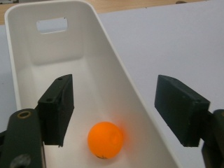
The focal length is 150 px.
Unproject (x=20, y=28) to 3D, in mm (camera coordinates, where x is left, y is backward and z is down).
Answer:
(117, -185, -71)

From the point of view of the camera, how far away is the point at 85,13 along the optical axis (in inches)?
7.71

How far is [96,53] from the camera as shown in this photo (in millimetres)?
205

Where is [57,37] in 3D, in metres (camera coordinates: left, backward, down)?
(0.081, -0.218, -0.069)

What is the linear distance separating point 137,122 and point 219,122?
8.3cm

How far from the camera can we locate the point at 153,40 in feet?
1.075

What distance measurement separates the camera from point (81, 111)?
0.712 feet

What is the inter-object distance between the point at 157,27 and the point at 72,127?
0.286 metres

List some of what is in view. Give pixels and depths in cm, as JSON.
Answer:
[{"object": "small orange ball", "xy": [105, 140], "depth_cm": 17.8}, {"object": "long white bin", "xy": [57, 45], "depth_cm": 22.8}]

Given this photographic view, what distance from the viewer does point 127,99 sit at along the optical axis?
153mm

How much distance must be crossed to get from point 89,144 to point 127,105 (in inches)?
2.70

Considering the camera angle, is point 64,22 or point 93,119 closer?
point 93,119

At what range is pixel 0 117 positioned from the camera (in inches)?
7.74

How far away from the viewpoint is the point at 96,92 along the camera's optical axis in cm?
23.6

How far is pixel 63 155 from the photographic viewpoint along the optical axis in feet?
0.607

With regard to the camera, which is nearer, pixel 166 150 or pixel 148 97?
pixel 166 150

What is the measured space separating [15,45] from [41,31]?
0.425 feet

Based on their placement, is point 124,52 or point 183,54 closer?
point 124,52
